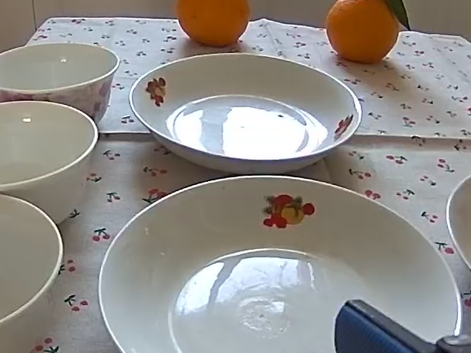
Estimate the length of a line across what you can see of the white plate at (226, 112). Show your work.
Real size ~ 17.8 cm
Edge pixels: (133, 113), (360, 113)
Apparent size = 360 - 133 = 227 px
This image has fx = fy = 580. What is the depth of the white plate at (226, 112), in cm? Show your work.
Distance from the camera = focal length * real size / apparent size = 580 * 17.8 / 227 = 45.5 cm
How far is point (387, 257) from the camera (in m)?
0.31
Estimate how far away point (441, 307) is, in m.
0.26
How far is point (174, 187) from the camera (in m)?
0.40
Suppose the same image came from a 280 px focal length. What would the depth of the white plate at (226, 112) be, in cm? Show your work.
Distance from the camera = focal length * real size / apparent size = 280 * 17.8 / 227 = 22.0 cm
